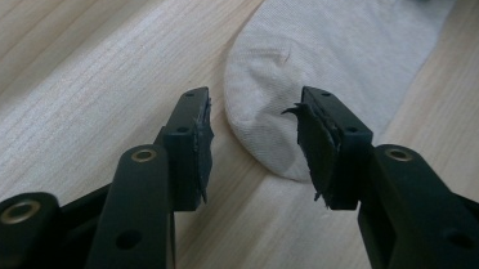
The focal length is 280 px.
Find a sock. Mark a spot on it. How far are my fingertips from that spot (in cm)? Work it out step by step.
Where the fingertips would meet: at (259, 133), depth ≈ 11.4 cm
Sock: at (339, 35), depth ≈ 14.2 cm
Ahead = object depth − fingertip depth = 14.2 − 11.4 = 2.8 cm
Right of the fingertips ≈ 4.3 cm
Down from the fingertips ≈ -4.8 cm
Total distance = √(ahead² + right² + down²) = √(2.8² + 4.3² + (-4.8)²) = 7.0 cm
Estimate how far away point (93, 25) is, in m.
0.119
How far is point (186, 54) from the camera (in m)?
0.124
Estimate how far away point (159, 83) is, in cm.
11.9
